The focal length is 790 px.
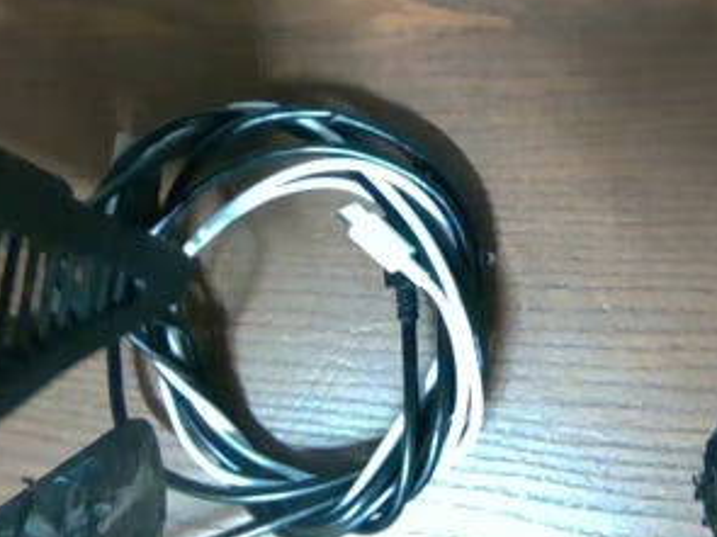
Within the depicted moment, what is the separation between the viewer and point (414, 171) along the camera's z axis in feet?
0.750

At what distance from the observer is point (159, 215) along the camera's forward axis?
0.826 ft

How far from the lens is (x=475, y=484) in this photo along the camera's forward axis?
23.0cm

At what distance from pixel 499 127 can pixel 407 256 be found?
0.152ft

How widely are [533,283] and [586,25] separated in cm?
7.6

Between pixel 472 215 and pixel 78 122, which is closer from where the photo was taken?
pixel 472 215

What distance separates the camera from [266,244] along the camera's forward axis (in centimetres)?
24.9

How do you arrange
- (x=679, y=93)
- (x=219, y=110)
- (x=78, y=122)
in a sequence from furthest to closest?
(x=78, y=122) > (x=219, y=110) > (x=679, y=93)

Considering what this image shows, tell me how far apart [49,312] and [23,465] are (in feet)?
0.414

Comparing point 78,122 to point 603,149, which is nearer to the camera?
point 603,149

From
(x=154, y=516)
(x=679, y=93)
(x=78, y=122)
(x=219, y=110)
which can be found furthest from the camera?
(x=78, y=122)

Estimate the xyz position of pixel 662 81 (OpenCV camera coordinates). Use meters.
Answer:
(0.085, -0.053, 0.213)

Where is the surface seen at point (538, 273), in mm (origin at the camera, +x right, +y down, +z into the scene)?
(52, 1, 224)

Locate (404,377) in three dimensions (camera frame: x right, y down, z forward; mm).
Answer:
(14, 30, 224)

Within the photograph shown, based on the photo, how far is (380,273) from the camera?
238 mm

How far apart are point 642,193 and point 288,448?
5.13 inches

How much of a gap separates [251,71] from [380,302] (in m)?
0.084

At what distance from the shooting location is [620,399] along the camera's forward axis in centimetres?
21.7

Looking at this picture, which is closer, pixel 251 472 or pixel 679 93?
pixel 679 93

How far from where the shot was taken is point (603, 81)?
21.8 centimetres

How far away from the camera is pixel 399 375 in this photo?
0.776 ft

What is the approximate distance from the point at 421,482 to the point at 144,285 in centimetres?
9.4

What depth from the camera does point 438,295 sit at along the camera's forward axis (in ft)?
0.728
